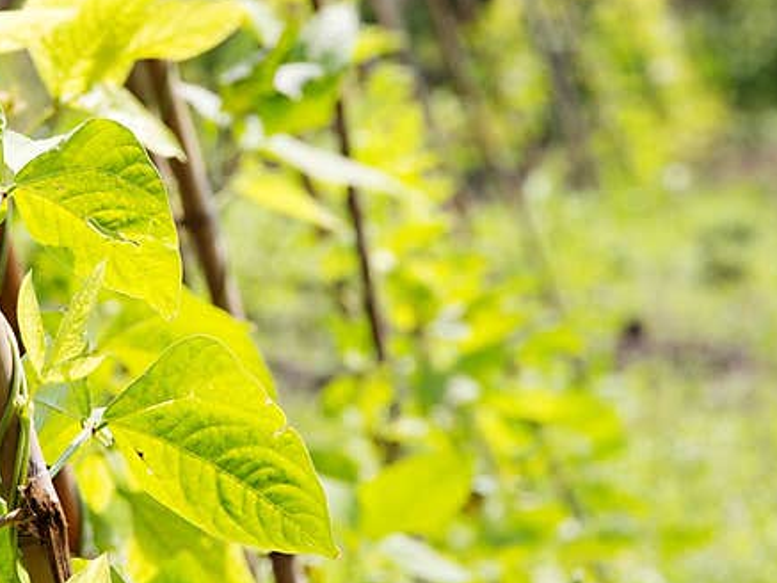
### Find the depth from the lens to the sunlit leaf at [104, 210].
963 mm or so.

